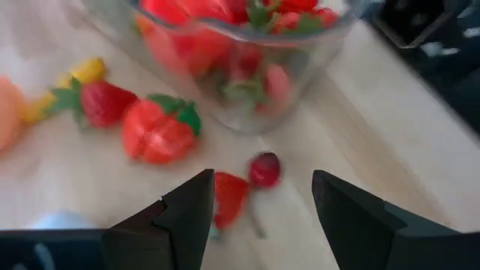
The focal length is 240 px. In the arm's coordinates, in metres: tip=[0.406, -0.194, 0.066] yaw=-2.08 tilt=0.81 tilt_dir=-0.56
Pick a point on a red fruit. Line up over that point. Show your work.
Red fruit: at (264, 172)
Where the gripper would land: (253, 202)
Offset right in the image: about 0.005 m
Offset up in the image: about 0.015 m
Image right, in the arm's axes = (cos(yaw), sin(yaw)) = (cos(-2.08), sin(-2.08)) = (-0.487, -0.873)
Image up, in the arm's axes = (-sin(yaw), cos(yaw)) = (0.873, -0.487)
Move = offset right * image right + offset up * image up = 0.005 * (-0.487, -0.873) + 0.015 * (0.873, -0.487) = (0.011, -0.012) m
Goal = tip + move = (0.406, -0.194) + (0.011, -0.012) = (0.417, -0.206) m
Distance to move = sqrt(0.011^2 + (-0.012)^2) = 0.016 m
Already lined up (within 0.02 m)? 0.016 < 0.02, so yes
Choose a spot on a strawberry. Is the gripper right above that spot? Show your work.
Strawberry: at (97, 100)
Where the gripper would land: (253, 202)
Offset right in the image: about -0.099 m
Offset up in the image: about 0.056 m
Image right, in the arm's axes = (cos(yaw), sin(yaw)) = (cos(-2.08), sin(-2.08)) = (-0.487, -0.873)
Image up, in the arm's axes = (-sin(yaw), cos(yaw)) = (0.873, -0.487)
Move = offset right * image right + offset up * image up = -0.099 * (-0.487, -0.873) + 0.056 * (0.873, -0.487) = (0.097, 0.059) m
Goal = tip + move = (0.406, -0.194) + (0.097, 0.059) = (0.503, -0.135) m
Distance to move = sqrt(0.097^2 + 0.059^2) = 0.114 m
Lined up (within 0.02 m)? 0.114 >= 0.02, so no
